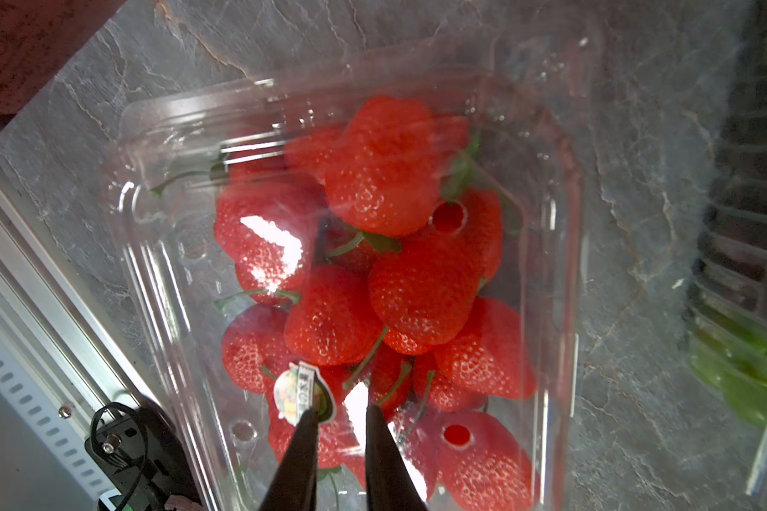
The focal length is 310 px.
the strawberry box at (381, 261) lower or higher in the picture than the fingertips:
higher
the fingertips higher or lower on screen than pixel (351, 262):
lower
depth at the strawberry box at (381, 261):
11 centimetres
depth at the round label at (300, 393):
10 centimetres
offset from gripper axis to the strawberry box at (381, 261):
right 1 centimetre; up 3 centimetres
